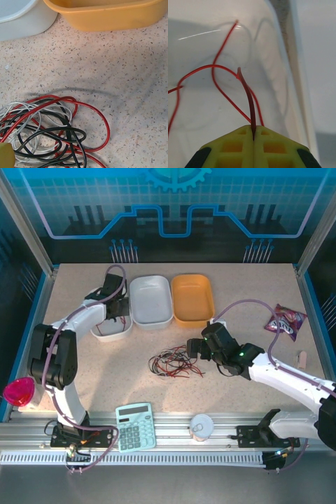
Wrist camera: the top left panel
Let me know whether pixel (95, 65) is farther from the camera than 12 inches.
no
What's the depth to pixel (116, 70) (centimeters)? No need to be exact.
23 centimeters, roughly.
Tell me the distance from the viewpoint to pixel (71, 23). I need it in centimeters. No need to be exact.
I'd estimate 23 centimeters.
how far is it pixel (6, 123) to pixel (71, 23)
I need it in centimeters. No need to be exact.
I'd say 16 centimeters.
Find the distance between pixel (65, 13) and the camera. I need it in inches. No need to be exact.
The depth is 8 inches.
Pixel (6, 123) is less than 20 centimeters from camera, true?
no
